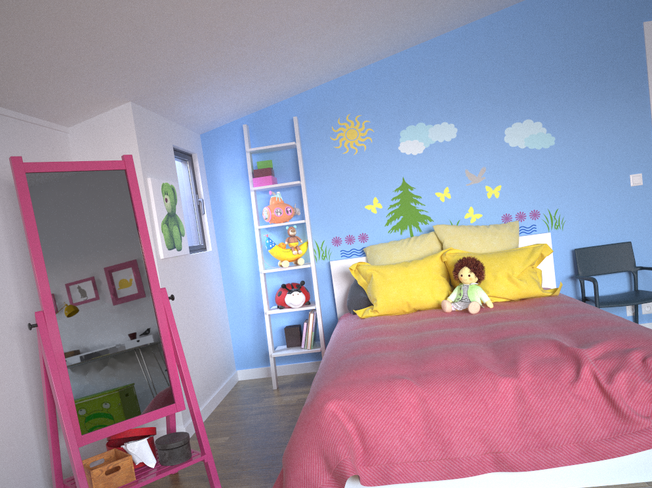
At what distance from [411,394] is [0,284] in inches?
67.5

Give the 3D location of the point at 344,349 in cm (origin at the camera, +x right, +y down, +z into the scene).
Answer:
(9, 52, 285)

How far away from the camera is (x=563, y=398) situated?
6.65 ft

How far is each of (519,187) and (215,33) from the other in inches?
95.1

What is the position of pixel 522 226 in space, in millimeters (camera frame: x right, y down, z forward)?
(1390, -124, 4118)

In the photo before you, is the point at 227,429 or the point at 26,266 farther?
the point at 227,429

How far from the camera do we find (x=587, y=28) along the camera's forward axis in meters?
4.03

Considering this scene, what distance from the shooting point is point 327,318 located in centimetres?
426

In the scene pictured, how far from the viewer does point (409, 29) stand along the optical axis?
3700 millimetres

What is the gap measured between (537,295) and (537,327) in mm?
837

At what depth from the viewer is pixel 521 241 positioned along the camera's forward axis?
4040 mm

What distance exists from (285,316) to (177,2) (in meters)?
2.52

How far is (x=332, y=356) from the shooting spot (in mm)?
2820

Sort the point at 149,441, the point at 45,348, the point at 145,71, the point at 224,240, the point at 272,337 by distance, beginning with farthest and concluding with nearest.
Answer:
the point at 224,240 → the point at 272,337 → the point at 145,71 → the point at 149,441 → the point at 45,348

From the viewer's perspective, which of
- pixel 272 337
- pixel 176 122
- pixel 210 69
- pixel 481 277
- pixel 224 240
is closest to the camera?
pixel 210 69

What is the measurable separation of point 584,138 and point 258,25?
2490mm

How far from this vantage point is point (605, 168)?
405 cm

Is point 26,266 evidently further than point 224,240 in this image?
No

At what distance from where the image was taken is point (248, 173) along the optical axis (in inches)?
162

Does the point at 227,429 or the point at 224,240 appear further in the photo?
the point at 224,240

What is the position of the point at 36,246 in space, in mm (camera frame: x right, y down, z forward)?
(-1105, 11, 2223)

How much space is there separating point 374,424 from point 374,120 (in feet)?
8.52

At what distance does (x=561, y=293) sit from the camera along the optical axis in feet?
12.2
